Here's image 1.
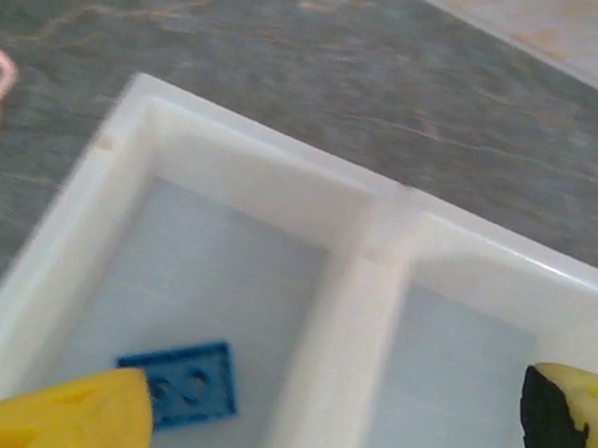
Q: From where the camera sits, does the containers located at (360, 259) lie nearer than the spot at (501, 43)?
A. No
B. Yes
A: B
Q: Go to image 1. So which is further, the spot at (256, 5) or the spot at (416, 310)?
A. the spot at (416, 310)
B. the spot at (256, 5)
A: B
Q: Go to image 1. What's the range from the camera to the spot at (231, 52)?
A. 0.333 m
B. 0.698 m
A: A
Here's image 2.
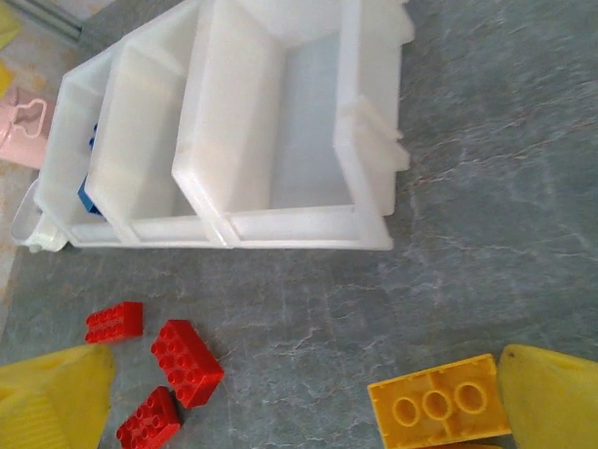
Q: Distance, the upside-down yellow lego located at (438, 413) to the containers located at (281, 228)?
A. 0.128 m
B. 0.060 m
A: A
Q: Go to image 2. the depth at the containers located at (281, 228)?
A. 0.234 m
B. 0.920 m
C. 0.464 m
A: A
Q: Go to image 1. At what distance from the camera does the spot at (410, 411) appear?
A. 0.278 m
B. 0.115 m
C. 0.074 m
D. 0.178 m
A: A
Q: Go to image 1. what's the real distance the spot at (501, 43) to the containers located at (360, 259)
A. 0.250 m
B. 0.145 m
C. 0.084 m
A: A
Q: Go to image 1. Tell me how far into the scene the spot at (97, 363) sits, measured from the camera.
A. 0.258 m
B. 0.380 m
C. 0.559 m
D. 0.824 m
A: A
